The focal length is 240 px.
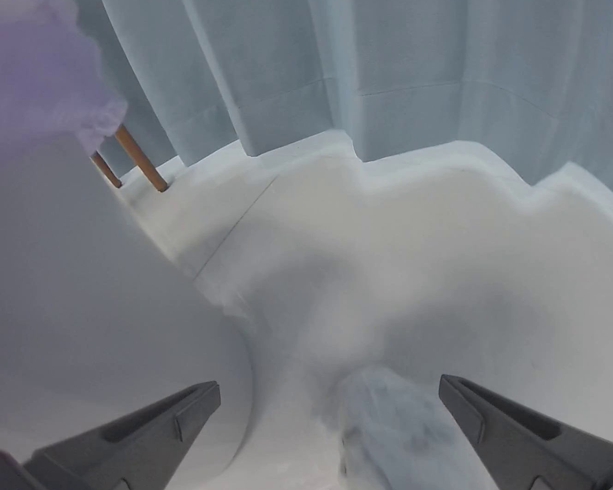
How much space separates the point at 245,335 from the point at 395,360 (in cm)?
14.7

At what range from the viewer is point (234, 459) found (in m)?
0.151

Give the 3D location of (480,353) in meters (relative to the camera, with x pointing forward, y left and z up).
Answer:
(0.151, -0.141, -0.087)

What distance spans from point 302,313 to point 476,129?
0.333 meters

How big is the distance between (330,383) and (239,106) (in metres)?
0.369

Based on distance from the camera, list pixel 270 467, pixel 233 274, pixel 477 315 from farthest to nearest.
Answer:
pixel 233 274
pixel 477 315
pixel 270 467

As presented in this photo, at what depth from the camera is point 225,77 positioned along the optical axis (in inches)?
11.43

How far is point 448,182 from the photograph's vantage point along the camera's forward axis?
0.291 metres

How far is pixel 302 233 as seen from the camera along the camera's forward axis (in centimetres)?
30.2

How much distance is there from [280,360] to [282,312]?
1.94 inches

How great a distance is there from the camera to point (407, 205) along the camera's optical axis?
0.927ft

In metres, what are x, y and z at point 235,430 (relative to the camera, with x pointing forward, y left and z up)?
(0.162, 0.063, -0.153)

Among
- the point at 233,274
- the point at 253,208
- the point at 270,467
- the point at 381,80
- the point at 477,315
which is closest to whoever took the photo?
the point at 270,467

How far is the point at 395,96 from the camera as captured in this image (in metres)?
0.234

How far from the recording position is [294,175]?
1.311 feet

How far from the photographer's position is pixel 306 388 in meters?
0.178

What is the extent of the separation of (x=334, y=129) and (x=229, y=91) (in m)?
0.179

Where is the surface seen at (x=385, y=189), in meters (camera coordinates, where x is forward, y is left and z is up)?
(0.314, -0.108, 0.078)

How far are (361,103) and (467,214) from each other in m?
0.177

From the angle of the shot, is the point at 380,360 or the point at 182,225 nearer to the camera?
the point at 380,360

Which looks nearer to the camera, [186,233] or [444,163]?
[444,163]

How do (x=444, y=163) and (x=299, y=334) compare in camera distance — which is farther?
(x=444, y=163)

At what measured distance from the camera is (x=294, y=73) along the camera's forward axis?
1.025ft
